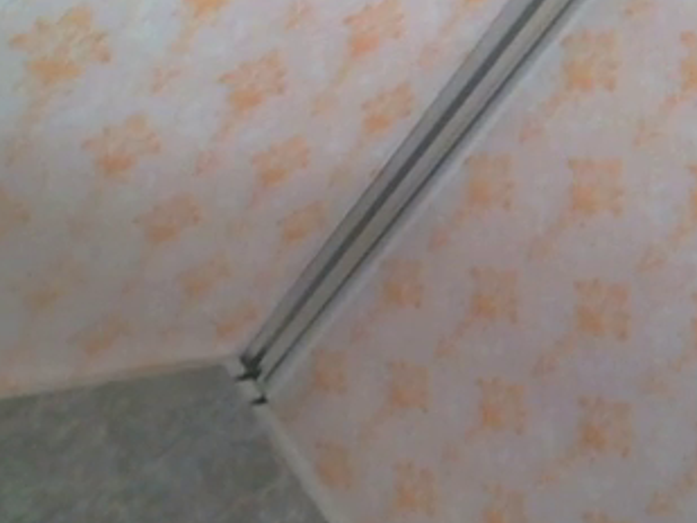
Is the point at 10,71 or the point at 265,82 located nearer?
the point at 10,71

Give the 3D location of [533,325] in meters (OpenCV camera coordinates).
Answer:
(0.151, 0.053, 0.718)

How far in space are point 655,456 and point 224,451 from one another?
35.0 centimetres

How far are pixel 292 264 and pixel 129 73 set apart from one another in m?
0.314

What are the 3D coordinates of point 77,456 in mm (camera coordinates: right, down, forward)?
(-201, 145, 655)

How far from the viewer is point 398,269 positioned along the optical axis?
80.1cm

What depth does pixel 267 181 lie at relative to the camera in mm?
688

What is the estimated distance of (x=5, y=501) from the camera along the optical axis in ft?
1.945

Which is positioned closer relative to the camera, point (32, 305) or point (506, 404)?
point (32, 305)

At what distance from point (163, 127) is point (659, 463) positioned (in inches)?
17.01

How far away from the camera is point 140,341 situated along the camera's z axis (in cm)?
75.6

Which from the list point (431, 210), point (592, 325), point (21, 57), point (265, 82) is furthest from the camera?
point (431, 210)

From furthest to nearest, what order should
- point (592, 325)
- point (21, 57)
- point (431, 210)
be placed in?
point (431, 210)
point (592, 325)
point (21, 57)

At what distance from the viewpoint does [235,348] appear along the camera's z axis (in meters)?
0.867

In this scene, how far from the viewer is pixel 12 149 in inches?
20.39

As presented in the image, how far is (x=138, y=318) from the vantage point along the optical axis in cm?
72.7

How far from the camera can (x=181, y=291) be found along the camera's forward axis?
73.5 centimetres

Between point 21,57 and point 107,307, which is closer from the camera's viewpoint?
point 21,57

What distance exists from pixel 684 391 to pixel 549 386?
111mm

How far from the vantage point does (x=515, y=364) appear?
729mm

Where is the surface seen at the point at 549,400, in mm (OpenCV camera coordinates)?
(164, 113, 710)

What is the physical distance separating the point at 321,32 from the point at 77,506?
14.45 inches

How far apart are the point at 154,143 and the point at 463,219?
284 millimetres
